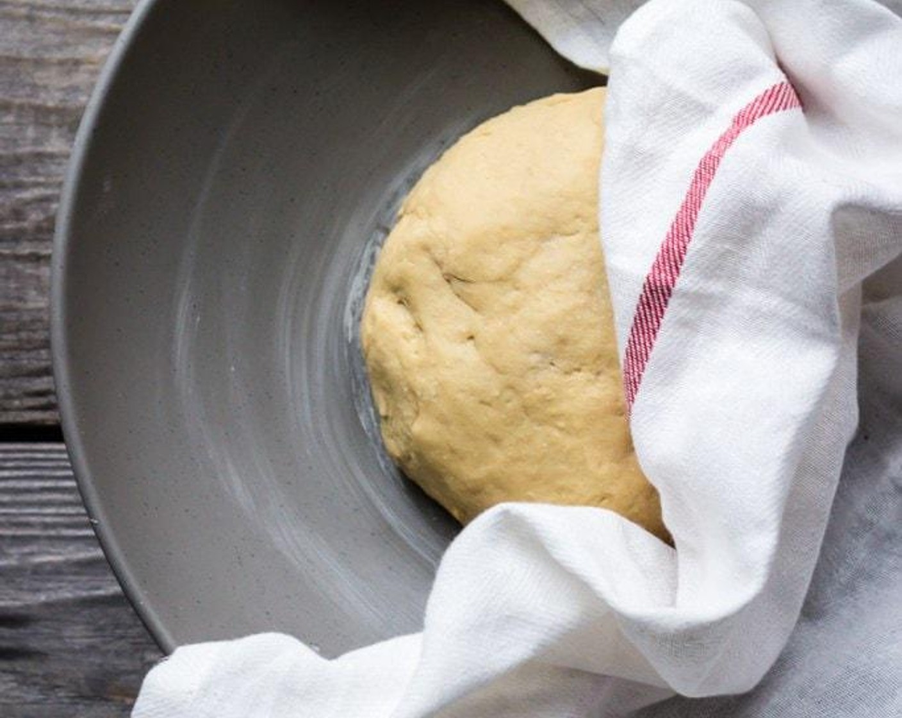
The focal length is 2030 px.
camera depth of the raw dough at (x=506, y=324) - 61 centimeters
